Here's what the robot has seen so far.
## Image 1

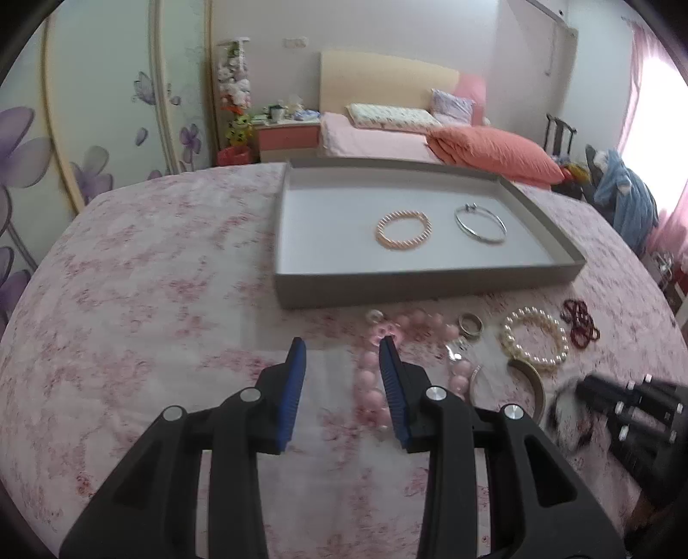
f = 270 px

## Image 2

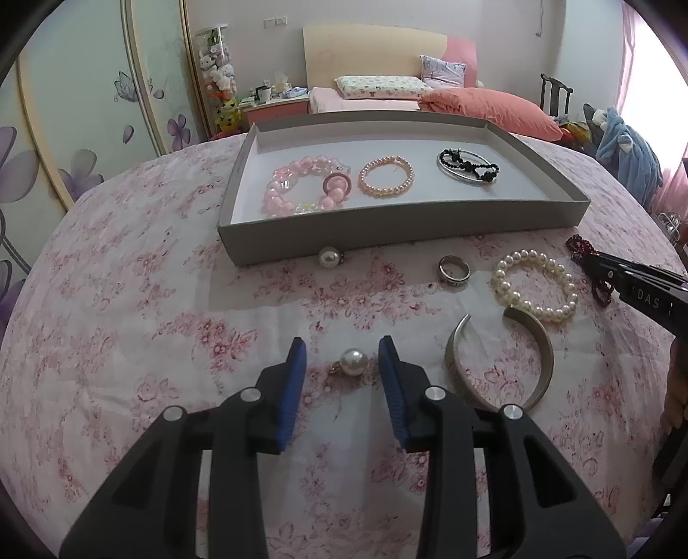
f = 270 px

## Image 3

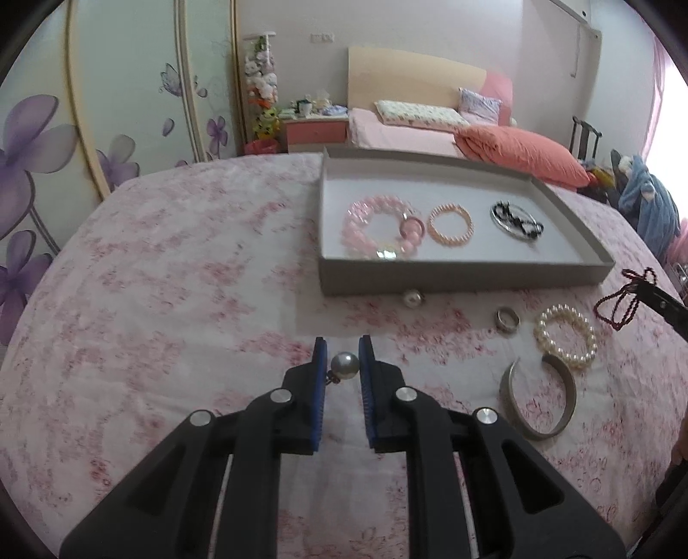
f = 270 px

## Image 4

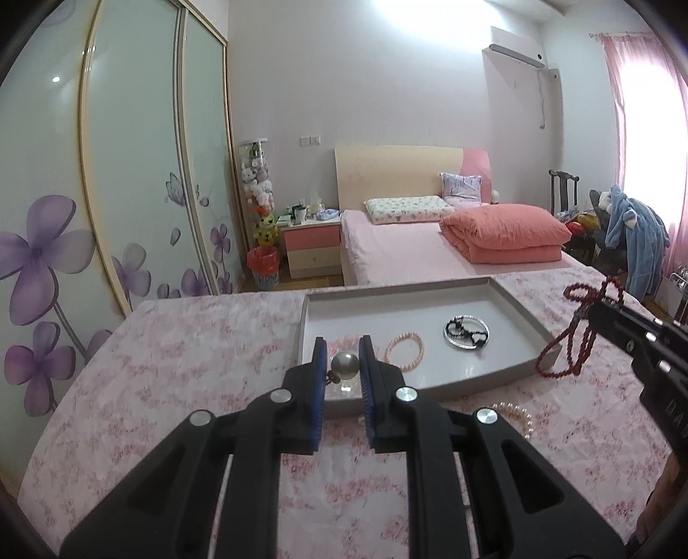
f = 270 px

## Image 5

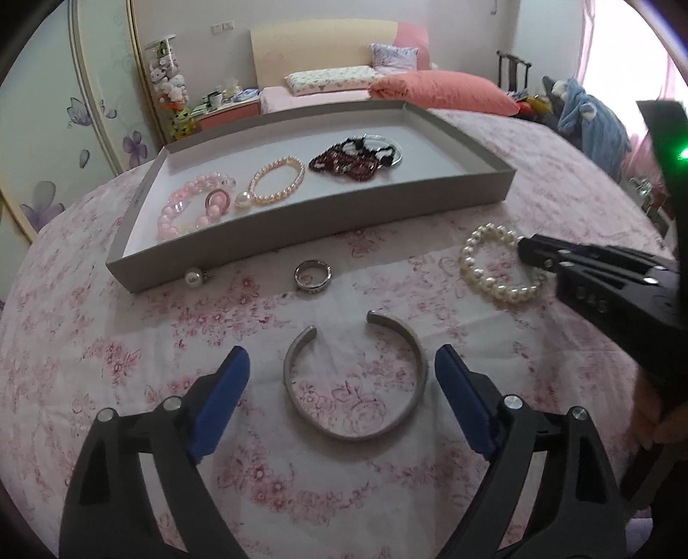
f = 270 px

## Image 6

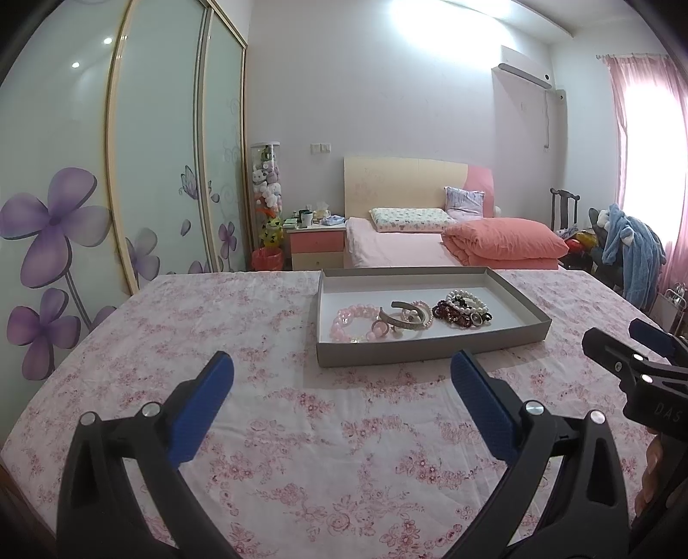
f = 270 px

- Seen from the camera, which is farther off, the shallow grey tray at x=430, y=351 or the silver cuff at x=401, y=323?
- the silver cuff
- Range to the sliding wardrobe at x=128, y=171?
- approx. 71.6 centimeters
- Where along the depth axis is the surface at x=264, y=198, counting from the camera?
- approx. 206.5 centimeters
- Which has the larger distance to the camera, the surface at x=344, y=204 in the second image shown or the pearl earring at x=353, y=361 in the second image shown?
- the surface at x=344, y=204 in the second image shown
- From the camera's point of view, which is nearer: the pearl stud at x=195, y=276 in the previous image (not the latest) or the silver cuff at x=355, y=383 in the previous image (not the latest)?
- the silver cuff
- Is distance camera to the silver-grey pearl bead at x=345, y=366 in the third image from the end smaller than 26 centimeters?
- yes
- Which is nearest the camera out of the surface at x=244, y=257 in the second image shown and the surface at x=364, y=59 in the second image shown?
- the surface at x=244, y=257 in the second image shown
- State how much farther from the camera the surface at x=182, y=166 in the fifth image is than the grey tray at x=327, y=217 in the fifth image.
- approx. 9.7 centimeters
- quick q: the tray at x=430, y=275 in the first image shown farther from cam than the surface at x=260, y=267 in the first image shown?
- no
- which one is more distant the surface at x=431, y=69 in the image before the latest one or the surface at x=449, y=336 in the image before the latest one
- the surface at x=431, y=69 in the image before the latest one
